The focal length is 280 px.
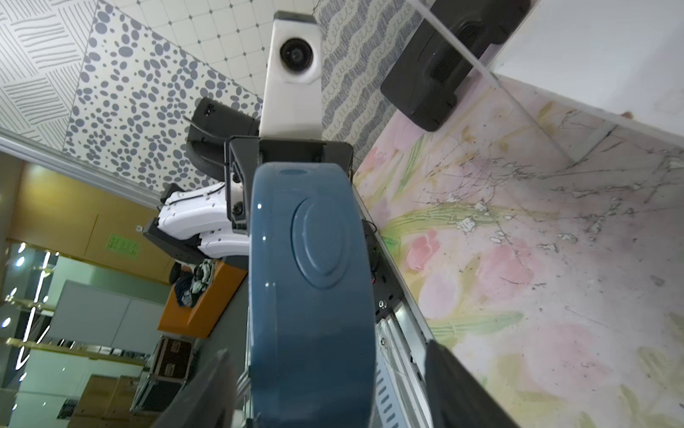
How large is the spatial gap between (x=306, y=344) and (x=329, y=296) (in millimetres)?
15

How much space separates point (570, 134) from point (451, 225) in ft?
0.55

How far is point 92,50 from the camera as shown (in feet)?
1.66

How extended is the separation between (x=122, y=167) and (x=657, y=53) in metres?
0.83

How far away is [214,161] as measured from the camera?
0.931ft

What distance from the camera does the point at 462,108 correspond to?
0.49 m

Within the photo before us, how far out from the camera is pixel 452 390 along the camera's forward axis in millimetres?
79

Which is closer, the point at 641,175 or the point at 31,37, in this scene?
the point at 641,175

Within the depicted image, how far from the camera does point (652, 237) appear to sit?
0.832 feet

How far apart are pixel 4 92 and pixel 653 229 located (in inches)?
38.69

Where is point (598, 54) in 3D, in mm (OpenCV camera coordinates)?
(153, -89, 174)

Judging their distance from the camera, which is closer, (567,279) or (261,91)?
(567,279)

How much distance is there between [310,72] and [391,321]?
0.37m

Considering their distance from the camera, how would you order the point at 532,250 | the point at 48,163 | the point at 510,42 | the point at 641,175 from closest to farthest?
the point at 510,42, the point at 641,175, the point at 532,250, the point at 48,163

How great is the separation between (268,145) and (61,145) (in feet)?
2.24

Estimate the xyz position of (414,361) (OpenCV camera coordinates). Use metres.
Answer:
(0.098, 0.187, 0.402)

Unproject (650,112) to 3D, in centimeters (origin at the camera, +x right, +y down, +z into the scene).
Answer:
(15.1, -4.7, 14.5)

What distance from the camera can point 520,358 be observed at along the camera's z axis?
0.988ft

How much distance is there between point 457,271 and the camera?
0.39 meters

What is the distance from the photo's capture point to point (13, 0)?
17.54 inches

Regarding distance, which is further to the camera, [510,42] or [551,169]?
[551,169]

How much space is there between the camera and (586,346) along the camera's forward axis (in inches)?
10.44

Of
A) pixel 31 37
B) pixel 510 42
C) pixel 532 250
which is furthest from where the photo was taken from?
pixel 31 37
